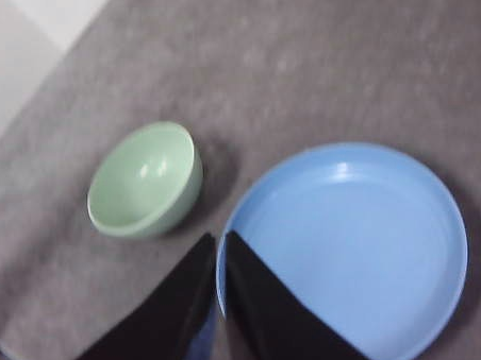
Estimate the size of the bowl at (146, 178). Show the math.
Actual size: about 13.3 cm
Edges: (96, 229), (194, 143)
Apparent size = sqrt((194 - 96)^2 + (229 - 143)^2) = 130 px
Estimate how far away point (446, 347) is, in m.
0.322
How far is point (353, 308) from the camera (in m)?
0.363
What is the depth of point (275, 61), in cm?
59.2
